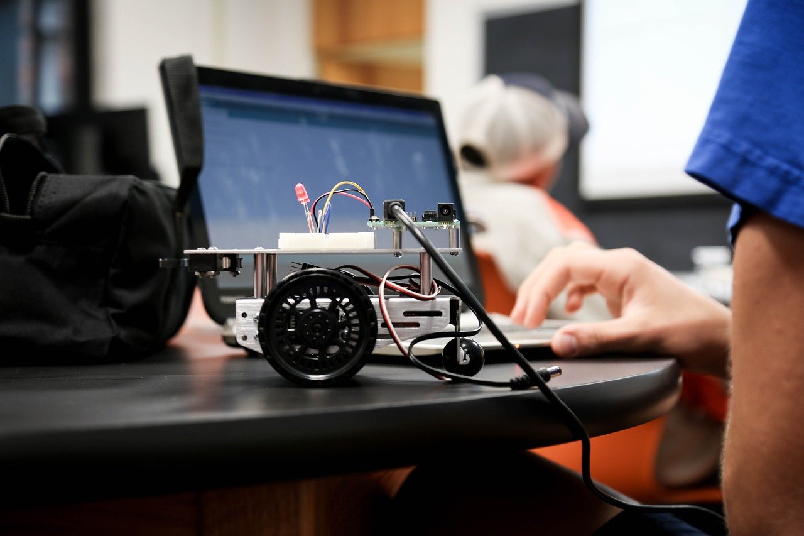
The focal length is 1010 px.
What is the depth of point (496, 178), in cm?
200.2
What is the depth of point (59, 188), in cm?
102.7
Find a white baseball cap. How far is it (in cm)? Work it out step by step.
Pixel: (516, 125)
Edge pixels: (455, 135), (583, 116)
Size in the image = sqrt((583 - 455)**2 + (135 - 116)**2) = 129 px
Real size ~ 26.8 cm
Depth = focal length * real size / size in the image = 1010 * 26.8 / 129 = 209.8 cm
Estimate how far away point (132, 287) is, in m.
1.05
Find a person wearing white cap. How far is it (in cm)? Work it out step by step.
Pixel: (517, 174)
Edge pixels: (503, 75), (551, 316)
Size in the image = sqrt((551 - 503)**2 + (316 - 75)**2) = 246 px
Real size ~ 49.1 cm
Depth = focal length * real size / size in the image = 1010 * 49.1 / 246 = 201.6 cm
